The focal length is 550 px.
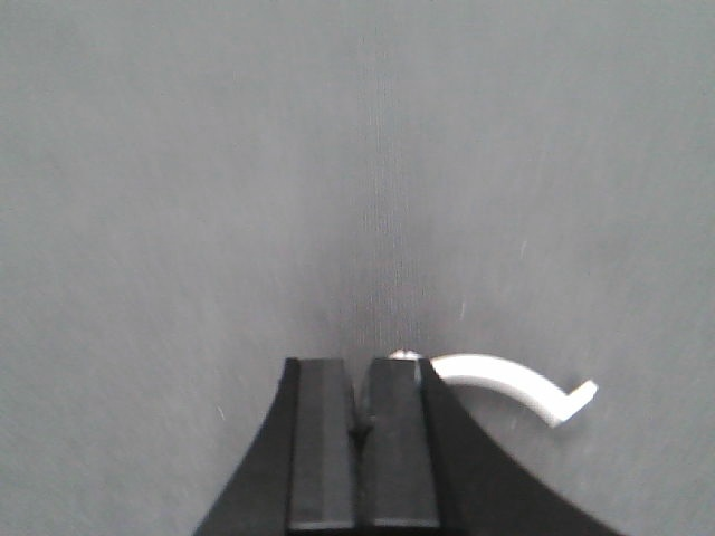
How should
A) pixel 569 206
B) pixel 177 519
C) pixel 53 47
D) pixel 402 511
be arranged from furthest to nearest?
pixel 53 47, pixel 569 206, pixel 177 519, pixel 402 511

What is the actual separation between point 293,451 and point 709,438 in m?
0.29

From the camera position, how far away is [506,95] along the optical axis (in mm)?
396

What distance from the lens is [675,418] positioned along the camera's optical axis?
294 mm

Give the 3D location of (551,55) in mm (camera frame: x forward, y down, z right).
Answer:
(408, -143, 142)

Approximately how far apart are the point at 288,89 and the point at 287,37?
0.05m

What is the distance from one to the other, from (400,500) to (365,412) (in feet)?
0.06

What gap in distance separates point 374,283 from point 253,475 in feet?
0.87

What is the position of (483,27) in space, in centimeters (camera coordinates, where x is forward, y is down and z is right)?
(42.6, -17.1, 9.6)

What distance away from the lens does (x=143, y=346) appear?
322 millimetres

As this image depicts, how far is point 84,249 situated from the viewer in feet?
1.16

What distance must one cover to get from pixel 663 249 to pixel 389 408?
0.30 m

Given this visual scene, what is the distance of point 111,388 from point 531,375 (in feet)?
0.77

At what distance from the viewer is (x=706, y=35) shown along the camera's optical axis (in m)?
0.41

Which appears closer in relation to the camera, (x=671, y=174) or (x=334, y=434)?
(x=334, y=434)

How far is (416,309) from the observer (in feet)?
1.09

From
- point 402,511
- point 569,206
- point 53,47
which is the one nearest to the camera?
point 402,511

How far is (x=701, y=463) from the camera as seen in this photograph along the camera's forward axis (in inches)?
11.14

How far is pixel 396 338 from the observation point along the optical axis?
0.33m

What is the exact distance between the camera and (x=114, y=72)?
42.1 cm

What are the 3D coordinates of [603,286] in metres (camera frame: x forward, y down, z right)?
(0.330, 0.022, 0.146)

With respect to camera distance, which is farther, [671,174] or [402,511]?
[671,174]
